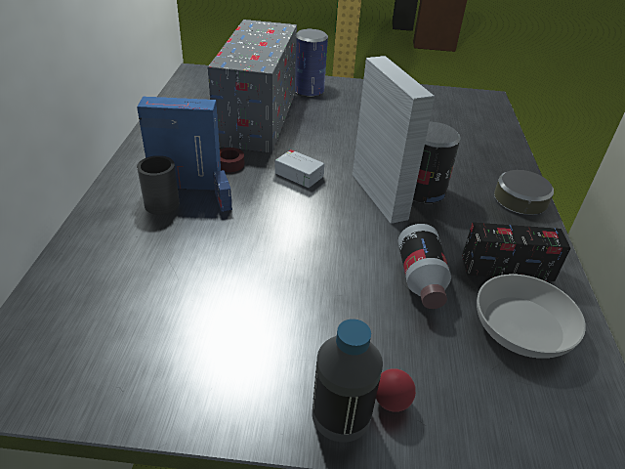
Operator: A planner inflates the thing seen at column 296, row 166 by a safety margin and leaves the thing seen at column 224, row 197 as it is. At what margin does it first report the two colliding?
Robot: around 95 millimetres
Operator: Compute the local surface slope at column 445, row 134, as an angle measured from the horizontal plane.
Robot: around 0 degrees
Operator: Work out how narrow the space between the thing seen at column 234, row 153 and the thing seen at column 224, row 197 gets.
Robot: around 55 millimetres
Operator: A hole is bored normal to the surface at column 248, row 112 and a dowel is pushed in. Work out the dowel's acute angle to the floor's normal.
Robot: around 90 degrees
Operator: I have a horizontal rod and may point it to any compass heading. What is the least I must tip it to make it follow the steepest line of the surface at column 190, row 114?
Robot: around 89 degrees
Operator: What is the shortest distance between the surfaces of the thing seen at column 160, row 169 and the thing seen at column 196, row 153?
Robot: around 16 millimetres
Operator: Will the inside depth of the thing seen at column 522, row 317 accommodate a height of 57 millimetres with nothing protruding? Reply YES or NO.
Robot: NO
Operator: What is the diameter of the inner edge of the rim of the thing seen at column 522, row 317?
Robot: around 121 millimetres
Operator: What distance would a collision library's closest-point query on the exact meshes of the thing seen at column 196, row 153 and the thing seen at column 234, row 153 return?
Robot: around 21 millimetres
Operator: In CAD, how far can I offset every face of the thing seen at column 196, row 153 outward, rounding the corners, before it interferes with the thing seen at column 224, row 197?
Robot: around 5 millimetres
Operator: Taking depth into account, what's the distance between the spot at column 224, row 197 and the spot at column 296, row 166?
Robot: around 140 millimetres
